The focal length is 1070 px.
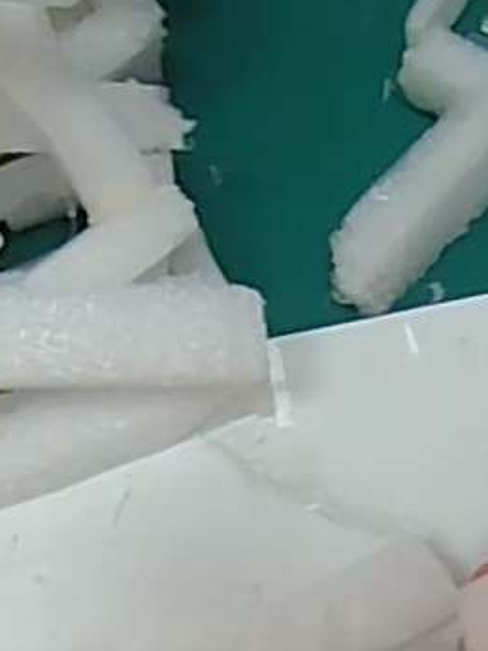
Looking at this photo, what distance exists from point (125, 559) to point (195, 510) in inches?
1.17

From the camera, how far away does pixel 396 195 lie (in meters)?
0.409

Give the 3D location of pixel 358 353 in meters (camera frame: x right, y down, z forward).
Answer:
(0.044, 0.011, 0.409)

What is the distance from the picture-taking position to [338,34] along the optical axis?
0.543 m

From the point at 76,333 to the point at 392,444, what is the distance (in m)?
0.128

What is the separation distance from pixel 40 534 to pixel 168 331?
0.323 feet

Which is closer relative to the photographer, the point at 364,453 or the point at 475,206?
the point at 364,453

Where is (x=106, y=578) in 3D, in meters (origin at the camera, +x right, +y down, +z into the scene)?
(-0.048, 0.088, 0.373)

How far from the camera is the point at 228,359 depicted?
0.339 meters

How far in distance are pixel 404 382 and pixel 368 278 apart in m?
0.042

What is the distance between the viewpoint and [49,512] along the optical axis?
0.388 m

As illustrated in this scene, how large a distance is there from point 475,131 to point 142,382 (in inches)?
6.85

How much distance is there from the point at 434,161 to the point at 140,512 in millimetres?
172

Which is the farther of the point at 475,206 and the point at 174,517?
the point at 475,206

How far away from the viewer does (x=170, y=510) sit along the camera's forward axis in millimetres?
385

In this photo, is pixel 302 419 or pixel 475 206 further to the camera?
pixel 475 206

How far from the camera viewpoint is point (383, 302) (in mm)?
419

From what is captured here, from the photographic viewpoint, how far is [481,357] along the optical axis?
0.406 m

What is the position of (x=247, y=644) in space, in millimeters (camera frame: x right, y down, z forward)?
(1, 96, 317)

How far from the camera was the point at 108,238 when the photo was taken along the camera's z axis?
35.5cm

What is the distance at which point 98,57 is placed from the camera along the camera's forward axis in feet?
1.307
